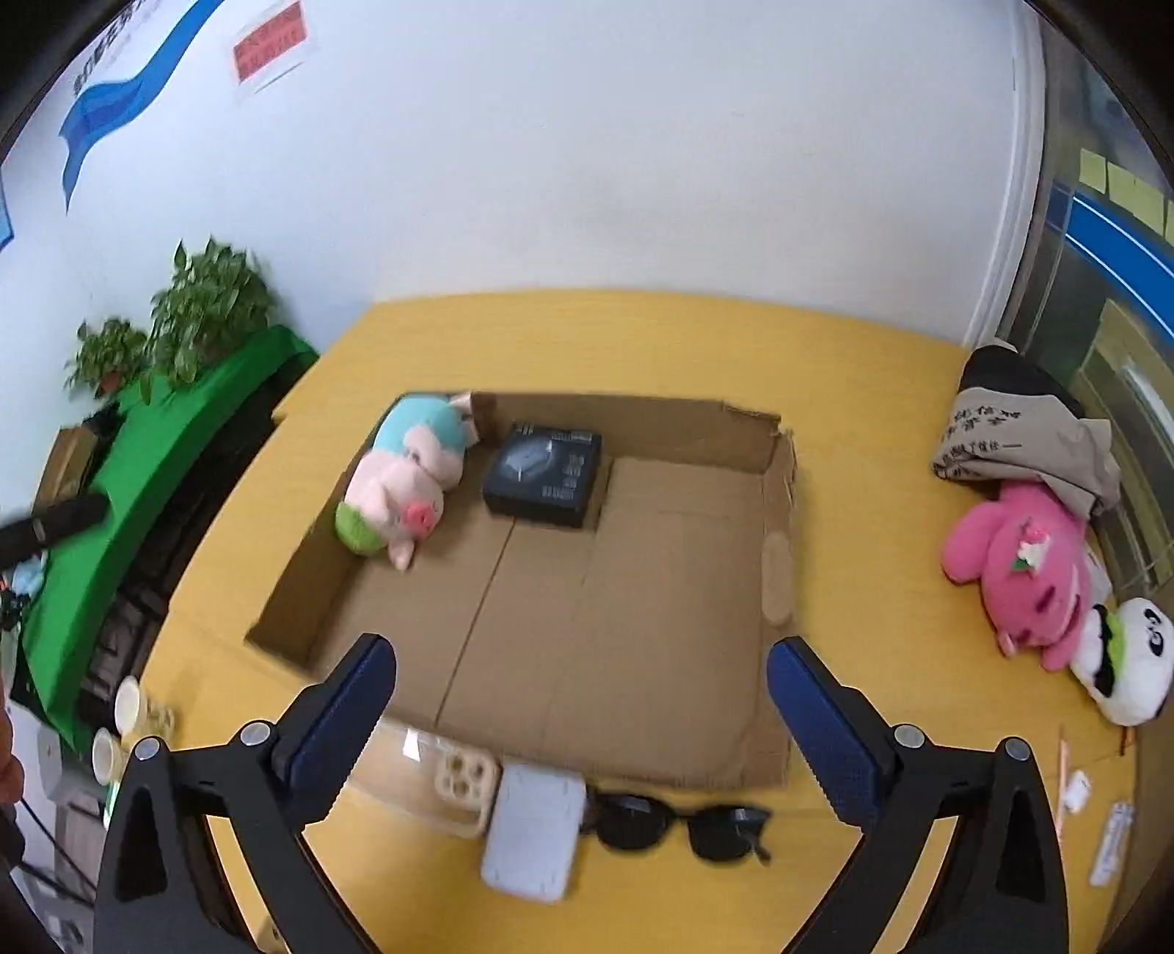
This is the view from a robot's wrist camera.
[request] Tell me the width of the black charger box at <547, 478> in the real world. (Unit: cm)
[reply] 11.2 centimeters
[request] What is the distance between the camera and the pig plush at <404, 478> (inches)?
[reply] 16.4 inches
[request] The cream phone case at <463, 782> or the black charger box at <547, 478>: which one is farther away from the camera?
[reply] The black charger box
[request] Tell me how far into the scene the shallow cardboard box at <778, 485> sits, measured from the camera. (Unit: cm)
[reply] 40.4 centimeters
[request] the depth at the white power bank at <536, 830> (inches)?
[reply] 10.6 inches
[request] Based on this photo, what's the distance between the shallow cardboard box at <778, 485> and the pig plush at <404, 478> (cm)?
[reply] 36.1 centimeters
